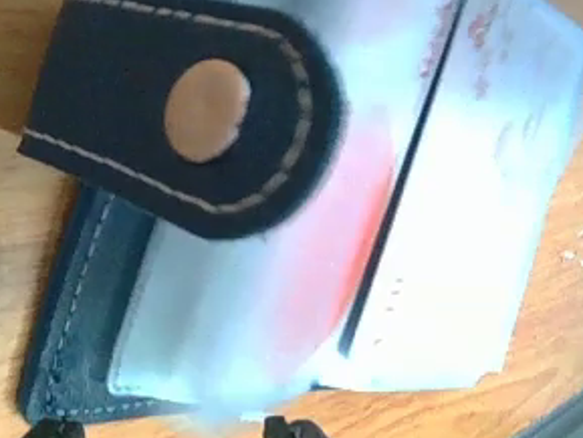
From the camera, how far is the spot at column 218, row 273 in cm?

around 12.1cm

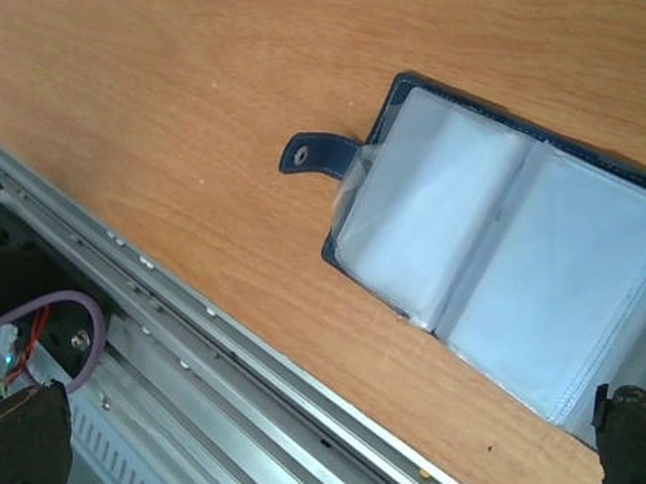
From the camera, how far is the spot at column 114, row 303 in cm?

around 41.7cm

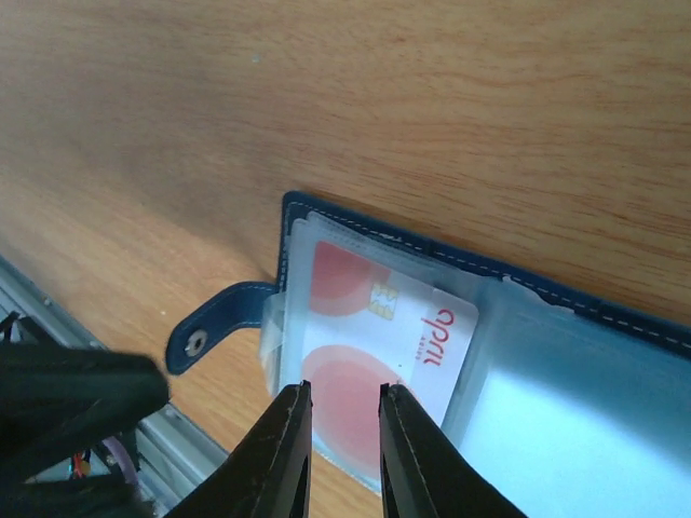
From the camera, how far is the spot at column 350, row 68 in cm?

around 12.4cm

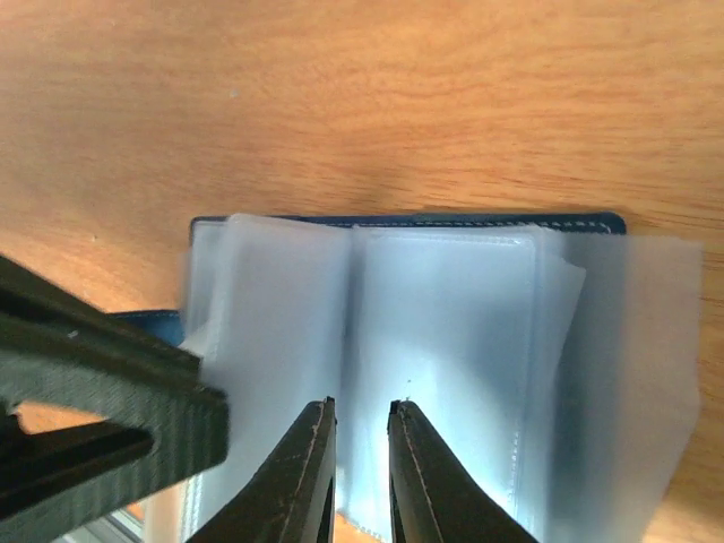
From the camera, how far is the spot at column 84, row 497 in cm?

around 8.8cm

